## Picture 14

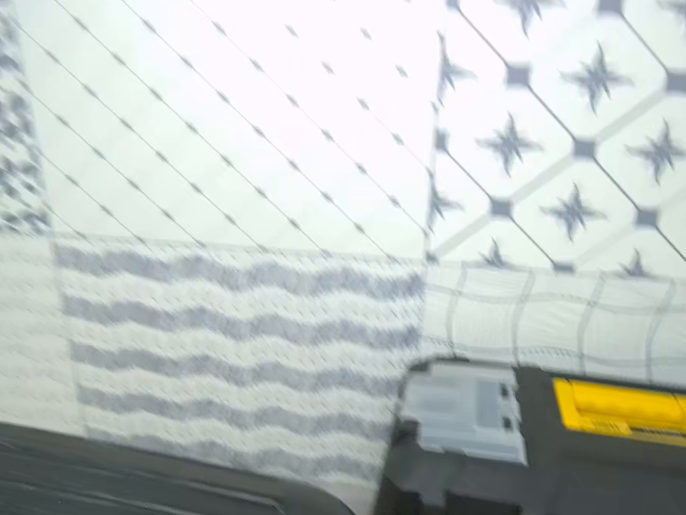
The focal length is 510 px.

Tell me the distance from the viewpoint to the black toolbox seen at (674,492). That's 0.322 m.
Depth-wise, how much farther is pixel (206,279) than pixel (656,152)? Roughly 0.116 m.
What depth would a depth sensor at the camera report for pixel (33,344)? 0.611 m, roughly.
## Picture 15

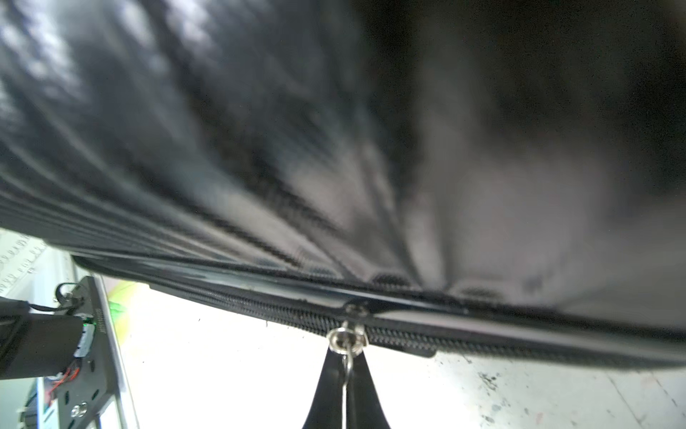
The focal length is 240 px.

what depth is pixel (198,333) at 0.252 m.
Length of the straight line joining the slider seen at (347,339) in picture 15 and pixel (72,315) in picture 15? That's roughly 0.430 m.
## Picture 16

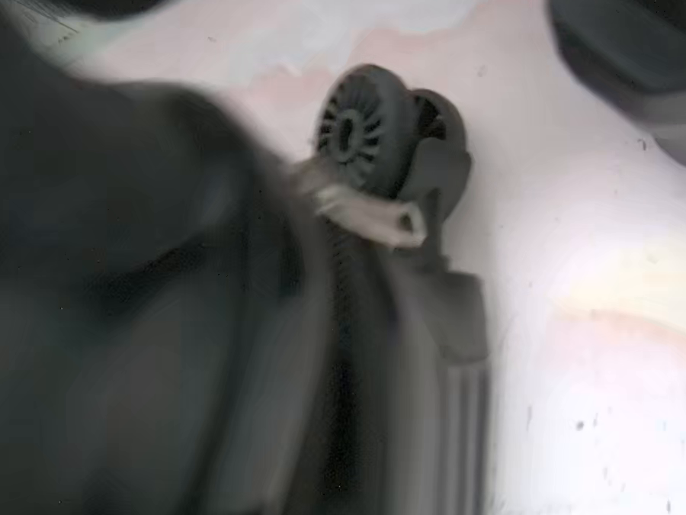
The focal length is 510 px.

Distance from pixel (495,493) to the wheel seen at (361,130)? Just about 0.141 m.
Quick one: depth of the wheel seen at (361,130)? The depth is 0.186 m.
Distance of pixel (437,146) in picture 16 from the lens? Around 0.184 m.
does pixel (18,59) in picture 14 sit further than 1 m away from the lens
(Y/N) N
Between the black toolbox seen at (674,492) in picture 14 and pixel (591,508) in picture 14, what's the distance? roughly 0.059 m
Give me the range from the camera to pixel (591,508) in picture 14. I'd estimate 0.318 m.
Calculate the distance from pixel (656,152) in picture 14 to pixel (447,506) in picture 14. It's about 0.331 m.
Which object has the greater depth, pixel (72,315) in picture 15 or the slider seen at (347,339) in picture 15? Pixel (72,315) in picture 15 is more distant.
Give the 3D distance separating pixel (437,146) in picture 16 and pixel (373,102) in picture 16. 0.026 m
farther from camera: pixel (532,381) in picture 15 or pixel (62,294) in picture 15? It would be pixel (62,294) in picture 15.
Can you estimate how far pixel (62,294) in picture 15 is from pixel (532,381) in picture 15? approx 0.566 m
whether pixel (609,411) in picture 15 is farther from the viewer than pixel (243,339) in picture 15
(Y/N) N
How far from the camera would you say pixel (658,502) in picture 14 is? Approximately 0.317 m.
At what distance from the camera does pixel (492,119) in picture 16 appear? Maybe 0.213 m.
